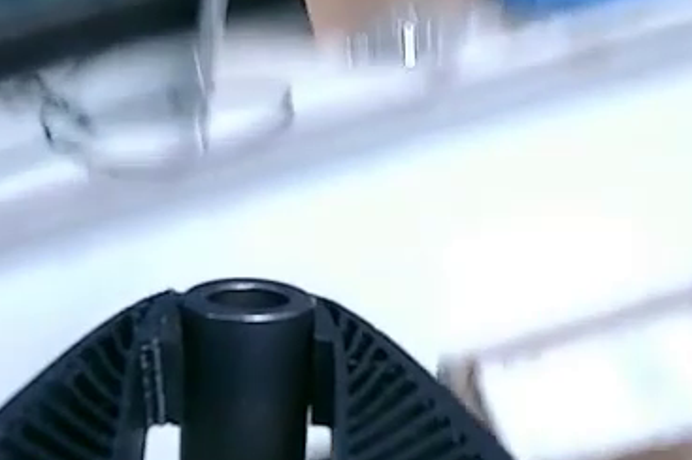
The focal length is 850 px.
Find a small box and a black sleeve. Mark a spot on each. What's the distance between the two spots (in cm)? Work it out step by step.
Small box: at (628, 394), depth ≈ 53.2 cm
Black sleeve: at (242, 423), depth ≈ 12.3 cm
Offset in the image plane ≈ 25.2 cm
Depth offset = 53.2 − 12.3 = 40.9 cm
Total distance = √(offset in the image plane² + depth offset²) = √(25.2² + 40.9²) = 48.0 cm
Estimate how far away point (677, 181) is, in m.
0.595
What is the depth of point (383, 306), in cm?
59.8
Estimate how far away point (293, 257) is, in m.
0.600
